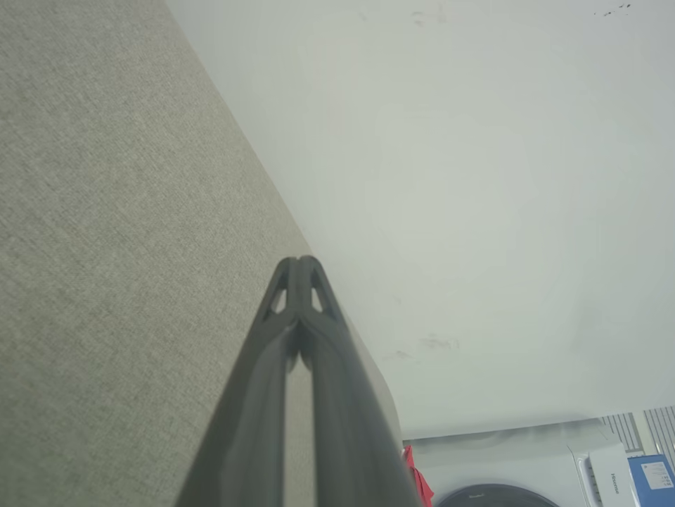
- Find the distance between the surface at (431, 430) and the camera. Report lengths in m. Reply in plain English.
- The depth of the surface at (431, 430) is 1.210m.
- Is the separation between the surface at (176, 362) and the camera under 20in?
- yes
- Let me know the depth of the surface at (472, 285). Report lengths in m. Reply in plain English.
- In this image, the depth of the surface at (472, 285) is roughly 0.811m.
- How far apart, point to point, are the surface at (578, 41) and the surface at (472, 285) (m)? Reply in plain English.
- A string stretched from the surface at (578, 41) to the surface at (472, 285) would measure 0.489m.
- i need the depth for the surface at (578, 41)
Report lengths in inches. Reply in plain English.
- The surface at (578, 41) lies at roughly 20.3in from the camera.
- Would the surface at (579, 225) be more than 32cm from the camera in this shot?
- yes
